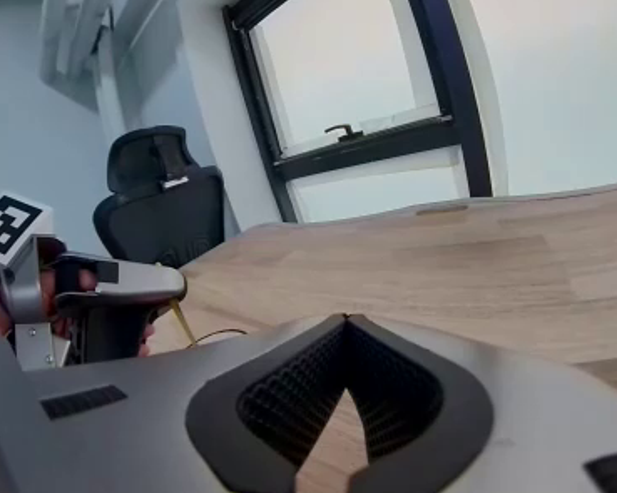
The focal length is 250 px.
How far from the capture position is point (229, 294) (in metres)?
0.506

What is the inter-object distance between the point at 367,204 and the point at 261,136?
0.592 meters

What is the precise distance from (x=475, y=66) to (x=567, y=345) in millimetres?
795

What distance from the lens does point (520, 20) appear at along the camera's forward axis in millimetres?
393

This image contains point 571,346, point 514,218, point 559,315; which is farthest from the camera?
point 514,218

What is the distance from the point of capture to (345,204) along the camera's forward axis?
110.0 cm

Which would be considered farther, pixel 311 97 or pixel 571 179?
pixel 311 97

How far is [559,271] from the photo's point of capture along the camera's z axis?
219 mm

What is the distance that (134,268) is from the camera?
0.668ft

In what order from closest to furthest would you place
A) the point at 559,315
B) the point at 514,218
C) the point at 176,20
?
the point at 559,315 < the point at 514,218 < the point at 176,20

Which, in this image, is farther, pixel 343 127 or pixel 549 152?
pixel 343 127

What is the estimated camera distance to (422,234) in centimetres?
45.0

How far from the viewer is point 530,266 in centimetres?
25.3

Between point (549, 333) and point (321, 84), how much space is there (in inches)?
42.05

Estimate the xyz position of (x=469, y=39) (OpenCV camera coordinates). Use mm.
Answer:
(477, -619, 500)

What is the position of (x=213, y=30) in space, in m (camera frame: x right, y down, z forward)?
(-0.490, -0.948, 0.887)

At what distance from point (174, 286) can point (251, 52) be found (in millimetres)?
1206

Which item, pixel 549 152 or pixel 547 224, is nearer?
pixel 547 224

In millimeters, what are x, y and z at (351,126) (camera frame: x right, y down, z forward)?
(166, -480, 923)

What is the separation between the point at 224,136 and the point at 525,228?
1.089 m

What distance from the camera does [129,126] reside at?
4.120ft

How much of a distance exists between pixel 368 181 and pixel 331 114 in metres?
0.324

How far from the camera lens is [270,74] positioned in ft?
3.343
